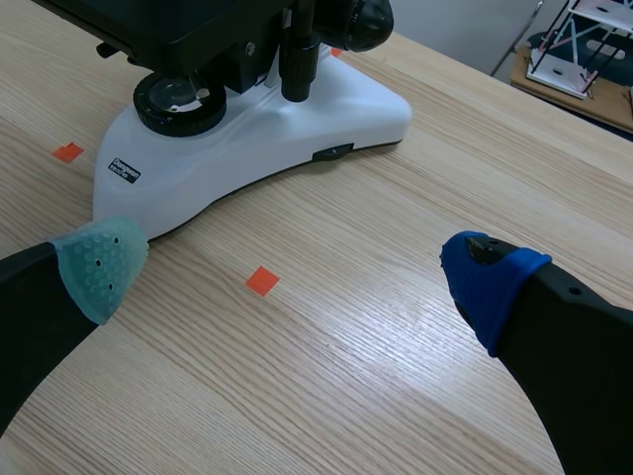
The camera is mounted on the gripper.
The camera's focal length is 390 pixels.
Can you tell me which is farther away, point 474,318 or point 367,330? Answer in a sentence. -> Point 367,330 sits farther back.
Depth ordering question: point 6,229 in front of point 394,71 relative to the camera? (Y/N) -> Y
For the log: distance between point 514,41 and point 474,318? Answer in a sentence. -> I'd say 143.7 cm.
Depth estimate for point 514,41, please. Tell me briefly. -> Somewhere near 124.1 cm.
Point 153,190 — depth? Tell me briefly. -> Roughly 26.9 cm.
